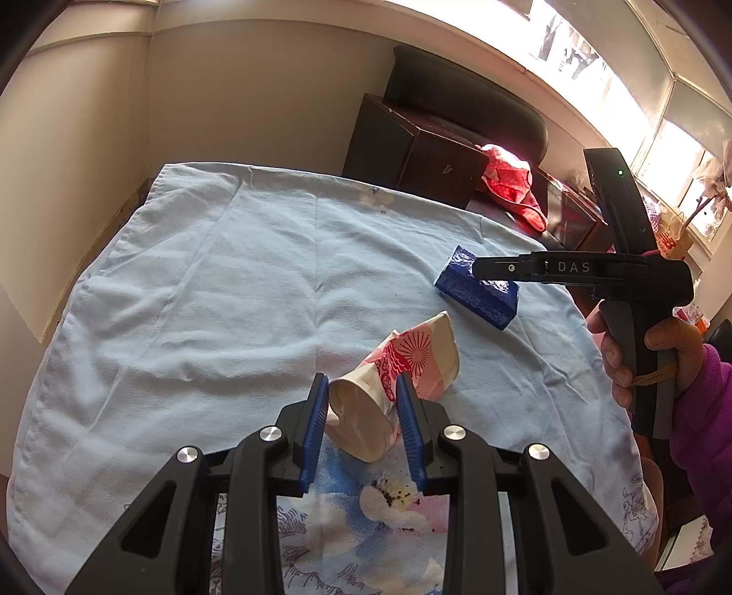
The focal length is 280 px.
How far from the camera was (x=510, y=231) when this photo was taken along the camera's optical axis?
348 mm

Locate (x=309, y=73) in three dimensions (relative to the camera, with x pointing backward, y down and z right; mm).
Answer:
(-783, -911, -205)

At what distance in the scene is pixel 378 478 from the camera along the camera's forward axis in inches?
4.95

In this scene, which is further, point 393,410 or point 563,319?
point 563,319

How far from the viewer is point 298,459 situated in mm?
70

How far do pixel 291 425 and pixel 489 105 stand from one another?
1.260m

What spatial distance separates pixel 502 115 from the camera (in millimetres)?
858

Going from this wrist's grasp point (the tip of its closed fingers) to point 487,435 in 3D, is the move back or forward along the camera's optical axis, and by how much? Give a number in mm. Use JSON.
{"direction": "forward", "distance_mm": 28}

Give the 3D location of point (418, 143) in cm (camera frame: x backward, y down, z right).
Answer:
(-47.7, -32.6, 10.8)

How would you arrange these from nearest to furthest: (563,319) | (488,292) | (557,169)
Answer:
(488,292) → (563,319) → (557,169)

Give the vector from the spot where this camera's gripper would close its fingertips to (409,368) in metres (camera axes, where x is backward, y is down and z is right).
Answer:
(-0.008, -0.006, 0.023)

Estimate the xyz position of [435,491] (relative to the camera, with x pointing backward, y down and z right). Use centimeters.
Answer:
(-6.4, 5.0, 2.0)

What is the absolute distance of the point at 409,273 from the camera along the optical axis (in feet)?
0.795

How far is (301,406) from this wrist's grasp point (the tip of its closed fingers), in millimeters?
42

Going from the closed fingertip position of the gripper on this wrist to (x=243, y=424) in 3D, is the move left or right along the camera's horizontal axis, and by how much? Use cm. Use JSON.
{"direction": "left", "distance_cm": 6.1}

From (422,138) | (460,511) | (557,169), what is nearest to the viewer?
(460,511)

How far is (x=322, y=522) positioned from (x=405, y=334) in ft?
0.342

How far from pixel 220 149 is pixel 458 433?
1.320m

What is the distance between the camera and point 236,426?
0.408 ft

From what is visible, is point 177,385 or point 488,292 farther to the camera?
point 488,292

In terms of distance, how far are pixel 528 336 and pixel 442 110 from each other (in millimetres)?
986

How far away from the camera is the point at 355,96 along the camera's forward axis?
904mm

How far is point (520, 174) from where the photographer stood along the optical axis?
2.651ft

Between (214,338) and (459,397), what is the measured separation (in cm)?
16.0

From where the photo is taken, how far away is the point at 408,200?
312 millimetres

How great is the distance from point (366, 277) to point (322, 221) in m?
0.078

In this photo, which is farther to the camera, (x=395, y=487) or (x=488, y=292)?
(x=488, y=292)
